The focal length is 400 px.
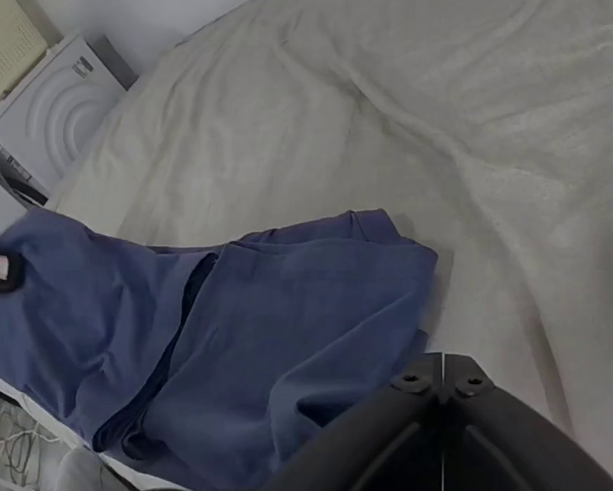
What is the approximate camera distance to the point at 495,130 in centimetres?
23.7

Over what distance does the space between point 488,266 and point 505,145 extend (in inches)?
3.43

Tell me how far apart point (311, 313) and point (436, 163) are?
12.7cm

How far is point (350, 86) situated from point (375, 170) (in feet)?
0.431

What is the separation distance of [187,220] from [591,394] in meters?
0.390

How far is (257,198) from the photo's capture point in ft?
1.202

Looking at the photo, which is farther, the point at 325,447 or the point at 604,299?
the point at 604,299

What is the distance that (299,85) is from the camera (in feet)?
1.456

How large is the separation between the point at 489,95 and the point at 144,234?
409 millimetres

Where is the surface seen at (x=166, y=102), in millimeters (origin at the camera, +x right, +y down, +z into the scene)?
(-306, -278, 799)

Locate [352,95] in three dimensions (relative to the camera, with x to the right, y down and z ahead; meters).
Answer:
(0.039, -0.140, 0.363)

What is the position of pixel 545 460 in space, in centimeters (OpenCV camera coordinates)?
(3.8, 4.0, 5.7)

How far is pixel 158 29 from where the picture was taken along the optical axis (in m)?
1.424

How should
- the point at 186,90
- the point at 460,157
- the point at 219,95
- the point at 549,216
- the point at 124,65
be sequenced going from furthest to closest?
1. the point at 124,65
2. the point at 186,90
3. the point at 219,95
4. the point at 460,157
5. the point at 549,216

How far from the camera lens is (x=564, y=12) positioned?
9.60 inches

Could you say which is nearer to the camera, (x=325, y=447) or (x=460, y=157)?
(x=325, y=447)

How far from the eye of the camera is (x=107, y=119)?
4.119ft

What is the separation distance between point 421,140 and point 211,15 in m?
1.334

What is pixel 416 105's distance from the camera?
0.987ft

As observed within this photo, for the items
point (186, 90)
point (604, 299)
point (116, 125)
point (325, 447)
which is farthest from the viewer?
point (116, 125)

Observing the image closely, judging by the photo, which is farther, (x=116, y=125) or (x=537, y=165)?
(x=116, y=125)

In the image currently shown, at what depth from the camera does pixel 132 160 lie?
2.291 feet

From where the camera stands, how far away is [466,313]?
0.189m
